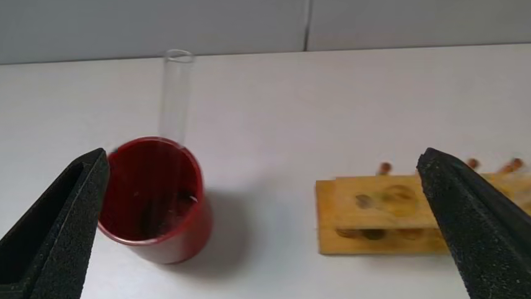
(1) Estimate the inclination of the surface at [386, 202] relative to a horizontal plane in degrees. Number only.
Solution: 4
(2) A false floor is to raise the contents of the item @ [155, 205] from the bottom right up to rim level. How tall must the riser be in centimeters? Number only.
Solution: 9.3
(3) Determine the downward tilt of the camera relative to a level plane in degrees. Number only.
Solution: 62
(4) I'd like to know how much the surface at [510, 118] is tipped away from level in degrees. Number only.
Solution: 0
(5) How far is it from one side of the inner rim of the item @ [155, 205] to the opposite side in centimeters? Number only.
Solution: 7.6
